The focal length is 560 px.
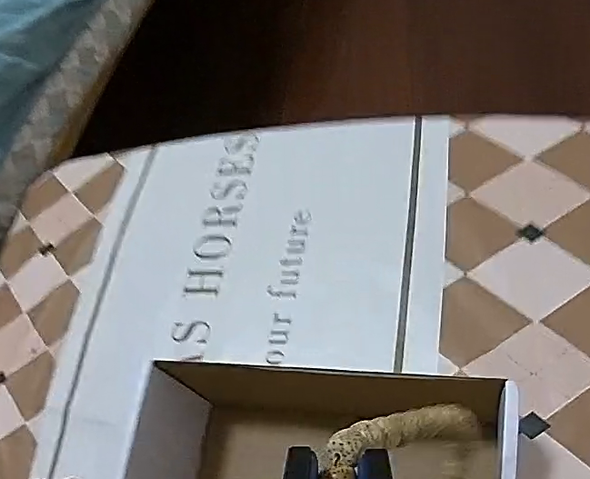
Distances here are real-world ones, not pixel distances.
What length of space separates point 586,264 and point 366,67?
936mm

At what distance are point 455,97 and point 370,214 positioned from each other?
0.76 metres

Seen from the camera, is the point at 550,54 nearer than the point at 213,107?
Yes

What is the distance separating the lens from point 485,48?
1.09 meters

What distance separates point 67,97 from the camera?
65.9 cm

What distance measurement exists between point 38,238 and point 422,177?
0.34m

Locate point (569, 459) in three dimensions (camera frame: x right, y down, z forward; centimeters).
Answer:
(14.0, 10.9, 24.6)

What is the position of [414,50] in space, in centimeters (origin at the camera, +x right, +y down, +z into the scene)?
(24.8, -41.4, 114.7)

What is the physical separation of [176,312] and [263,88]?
0.92 metres

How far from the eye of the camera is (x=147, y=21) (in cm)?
158.3

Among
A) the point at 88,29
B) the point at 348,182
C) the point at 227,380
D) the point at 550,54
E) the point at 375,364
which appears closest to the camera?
the point at 227,380

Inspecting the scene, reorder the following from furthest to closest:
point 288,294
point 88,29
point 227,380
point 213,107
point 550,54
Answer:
point 213,107 → point 550,54 → point 88,29 → point 288,294 → point 227,380

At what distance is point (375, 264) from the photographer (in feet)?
1.14

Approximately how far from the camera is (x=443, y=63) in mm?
1100

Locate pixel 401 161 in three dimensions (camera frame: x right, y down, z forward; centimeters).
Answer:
(7.3, -5.6, 38.7)

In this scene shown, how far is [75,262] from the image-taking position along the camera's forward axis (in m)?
0.44

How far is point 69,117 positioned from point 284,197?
1.321 feet

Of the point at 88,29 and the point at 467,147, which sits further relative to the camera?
the point at 88,29

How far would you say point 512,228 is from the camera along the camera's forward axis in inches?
13.04

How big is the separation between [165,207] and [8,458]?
0.23m

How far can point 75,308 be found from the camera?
0.41m

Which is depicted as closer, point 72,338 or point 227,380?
point 227,380

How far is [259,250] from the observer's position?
0.38 m
